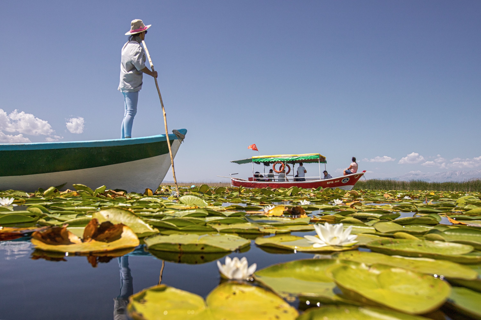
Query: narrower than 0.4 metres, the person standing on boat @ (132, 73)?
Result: no
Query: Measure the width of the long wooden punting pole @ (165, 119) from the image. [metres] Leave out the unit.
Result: 0.045
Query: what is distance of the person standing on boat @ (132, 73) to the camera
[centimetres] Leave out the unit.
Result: 420.9
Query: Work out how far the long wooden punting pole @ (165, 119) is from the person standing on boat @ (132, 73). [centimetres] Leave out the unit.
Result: 81.6
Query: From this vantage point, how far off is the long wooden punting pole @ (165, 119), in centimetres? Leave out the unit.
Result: 413.8
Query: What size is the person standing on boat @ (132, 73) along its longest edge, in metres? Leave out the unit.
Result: 1.704
